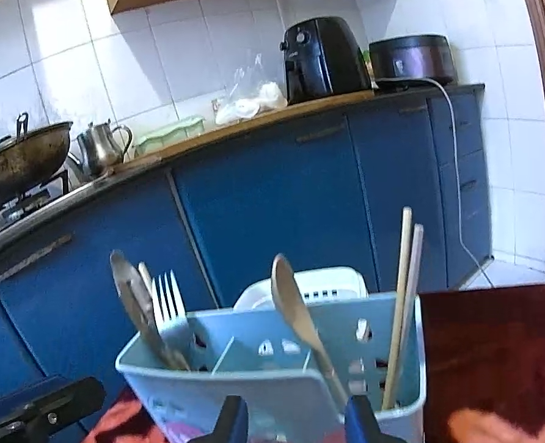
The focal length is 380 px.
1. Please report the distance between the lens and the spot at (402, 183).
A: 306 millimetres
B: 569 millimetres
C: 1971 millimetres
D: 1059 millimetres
D
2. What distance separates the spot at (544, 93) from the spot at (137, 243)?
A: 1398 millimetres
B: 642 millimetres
A
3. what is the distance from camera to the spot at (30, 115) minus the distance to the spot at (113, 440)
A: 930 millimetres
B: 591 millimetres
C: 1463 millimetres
B
